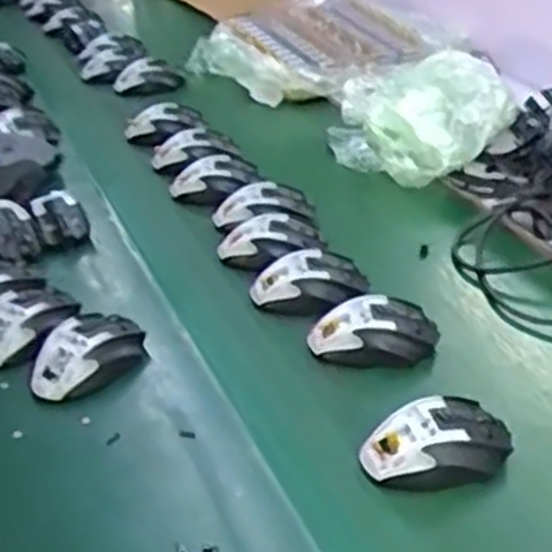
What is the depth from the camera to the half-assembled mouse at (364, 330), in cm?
83.9
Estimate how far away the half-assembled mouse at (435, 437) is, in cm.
70.5
